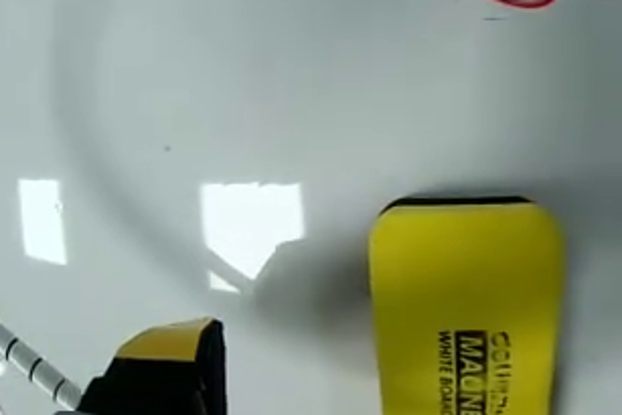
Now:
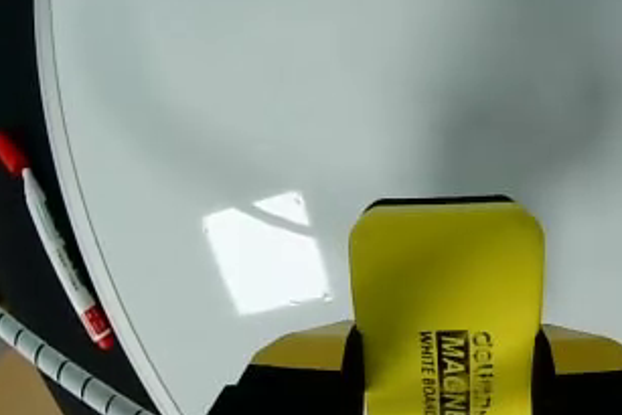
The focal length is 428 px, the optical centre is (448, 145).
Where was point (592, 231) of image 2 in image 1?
[303, 243]
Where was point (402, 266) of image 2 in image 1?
moved
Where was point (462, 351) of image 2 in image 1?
moved
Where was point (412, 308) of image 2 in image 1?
moved
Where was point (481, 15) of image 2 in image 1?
out of view
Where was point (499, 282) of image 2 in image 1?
moved
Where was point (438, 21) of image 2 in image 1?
out of view
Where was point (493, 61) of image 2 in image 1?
out of view
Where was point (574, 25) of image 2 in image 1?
out of view
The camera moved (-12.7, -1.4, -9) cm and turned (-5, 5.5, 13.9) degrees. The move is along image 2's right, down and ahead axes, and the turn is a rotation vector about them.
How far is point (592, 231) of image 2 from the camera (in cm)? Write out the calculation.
Match in image 1: (303, 243)
Lens distortion: too large to triangulate
Depth: about 21.6 cm
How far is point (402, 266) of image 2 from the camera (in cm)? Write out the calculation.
Match in image 1: it moved, so can't triangulate
Depth: about 9.2 cm
